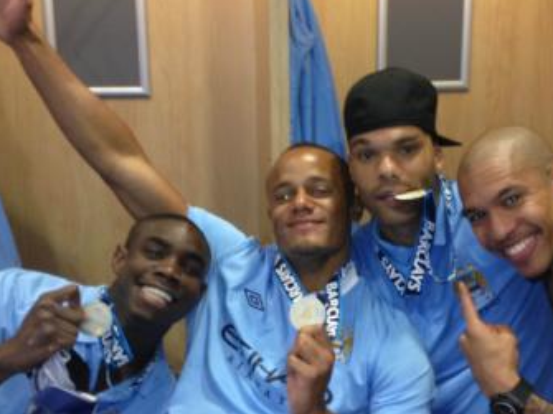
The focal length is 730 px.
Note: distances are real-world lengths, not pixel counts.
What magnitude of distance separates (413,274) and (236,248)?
45 centimetres

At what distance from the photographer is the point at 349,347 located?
64.7 inches

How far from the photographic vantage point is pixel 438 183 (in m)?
1.86

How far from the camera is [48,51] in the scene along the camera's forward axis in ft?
6.45

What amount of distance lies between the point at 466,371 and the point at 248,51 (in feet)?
5.22

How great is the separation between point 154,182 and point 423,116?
2.34ft

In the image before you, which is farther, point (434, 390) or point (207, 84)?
point (207, 84)

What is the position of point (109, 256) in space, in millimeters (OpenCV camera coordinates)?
(-663, 199, 2951)

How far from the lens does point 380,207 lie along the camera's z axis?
1770mm

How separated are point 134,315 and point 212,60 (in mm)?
1409

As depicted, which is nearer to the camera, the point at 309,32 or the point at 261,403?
the point at 261,403

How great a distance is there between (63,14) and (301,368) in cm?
191

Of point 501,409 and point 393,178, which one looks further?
point 393,178

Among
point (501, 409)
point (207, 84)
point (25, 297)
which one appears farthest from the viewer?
point (207, 84)

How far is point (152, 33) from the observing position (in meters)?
2.81

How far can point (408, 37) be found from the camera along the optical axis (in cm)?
284

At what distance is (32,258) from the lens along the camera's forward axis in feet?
9.59

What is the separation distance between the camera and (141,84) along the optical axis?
282cm

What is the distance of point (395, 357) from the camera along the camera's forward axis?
5.25 feet

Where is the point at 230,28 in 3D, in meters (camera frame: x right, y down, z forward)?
(-0.18, -0.68, 2.84)

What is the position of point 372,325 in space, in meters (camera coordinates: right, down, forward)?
(0.22, 0.27, 1.66)

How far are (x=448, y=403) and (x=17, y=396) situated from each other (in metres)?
1.05

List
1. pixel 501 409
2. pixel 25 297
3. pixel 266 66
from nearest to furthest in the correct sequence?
1. pixel 501 409
2. pixel 25 297
3. pixel 266 66
